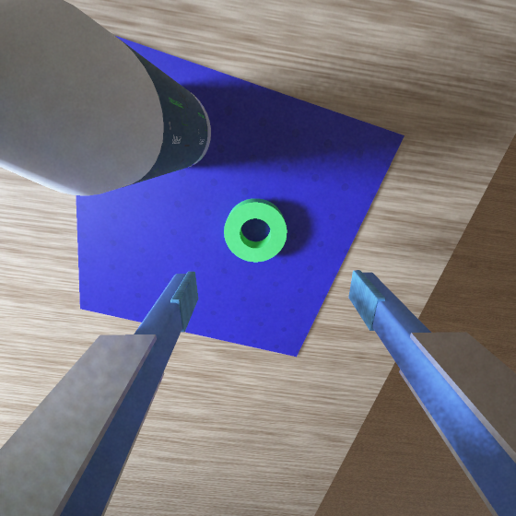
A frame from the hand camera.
Q1. Looking at the image, is the roll of tape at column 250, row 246 situated on the gripper's left or right?
A1. Left.

Q2. In the gripper frame, what is the left/right and up/down move toward the bottle?
A2. Left by 6.6cm, then up by 9.3cm.

Q3. is the gripper right of the spot at column 275, row 414
Write 1 for yes and 0 for no.
A3. 0

